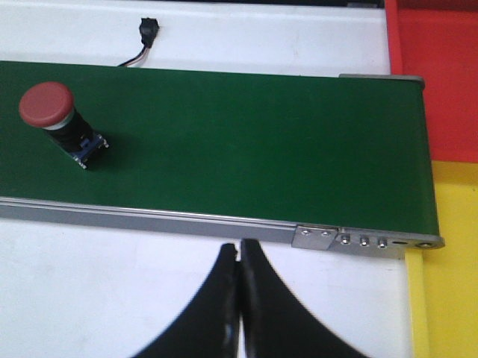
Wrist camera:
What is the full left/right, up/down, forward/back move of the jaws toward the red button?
It needs 5.4 inches left, 0.9 inches up and 6.3 inches forward.
